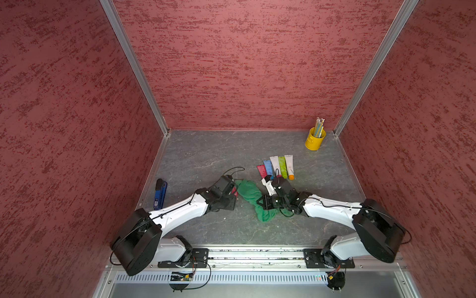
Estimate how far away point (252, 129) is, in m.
1.27
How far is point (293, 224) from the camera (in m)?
0.85
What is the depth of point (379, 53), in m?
0.85
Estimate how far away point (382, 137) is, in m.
0.87
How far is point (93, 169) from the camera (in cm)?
66.9
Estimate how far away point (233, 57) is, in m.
0.88
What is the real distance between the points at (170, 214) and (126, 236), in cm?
10.6
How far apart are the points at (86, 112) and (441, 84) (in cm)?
124.0
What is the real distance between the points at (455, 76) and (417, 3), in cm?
35.7
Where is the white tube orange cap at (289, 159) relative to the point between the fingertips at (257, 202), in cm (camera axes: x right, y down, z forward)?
20.9, -19.2, 21.6
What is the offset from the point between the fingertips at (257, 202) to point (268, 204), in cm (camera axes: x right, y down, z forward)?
4.1, -1.8, -9.4
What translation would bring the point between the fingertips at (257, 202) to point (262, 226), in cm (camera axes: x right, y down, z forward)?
2.3, 10.3, -2.3
